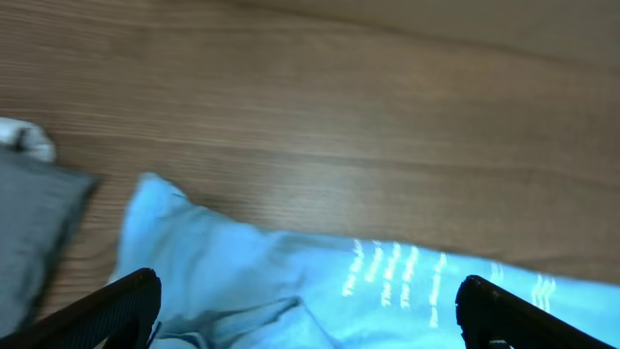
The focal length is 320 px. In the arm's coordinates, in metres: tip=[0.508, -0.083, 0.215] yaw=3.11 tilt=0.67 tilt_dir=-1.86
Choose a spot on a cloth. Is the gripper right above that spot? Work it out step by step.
Cloth: at (267, 289)
Going straight down, the gripper lands at: (266, 251)
Error right in the picture ≈ 0.002 m
Error up in the picture ≈ -0.034 m
Picture right, in the arm's axes = (cos(yaw), sin(yaw)) = (cos(3.11), sin(3.11)) = (-1.000, 0.032)
Picture up, in the arm's axes = (-sin(yaw), cos(yaw)) = (-0.032, -1.000)
Move = error right · picture right + error up · picture up = 0.002 · (-1.000, 0.032) + (-0.034) · (-0.032, -1.000) = (-0.001, 0.034) m
New position = tip + move = (0.508, -0.083) + (-0.001, 0.034) = (0.507, -0.049) m
Length of the move = √((-0.001)² + 0.034²) = 0.034 m
Lined up (within 0.02 m)? 0.034 ≥ 0.02, so no
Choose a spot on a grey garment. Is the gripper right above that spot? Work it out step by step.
Grey garment: at (44, 190)
Going straight down, the gripper lands at: (266, 251)
Error right in the picture ≈ -0.169 m
Error up in the picture ≈ 0.047 m
Picture right, in the arm's axes = (cos(yaw), sin(yaw)) = (cos(3.11), sin(3.11)) = (-1.000, 0.032)
Picture up, in the arm's axes = (-sin(yaw), cos(yaw)) = (-0.032, -1.000)
Move = error right · picture right + error up · picture up = -0.169 · (-1.000, 0.032) + 0.047 · (-0.032, -1.000) = (0.167, -0.052) m
New position = tip + move = (0.508, -0.083) + (0.167, -0.052) = (0.675, -0.135) m
Length of the move = √(0.167² + (-0.052)²) = 0.175 m
Lined up (within 0.02 m)? 0.175 ≥ 0.02, so no
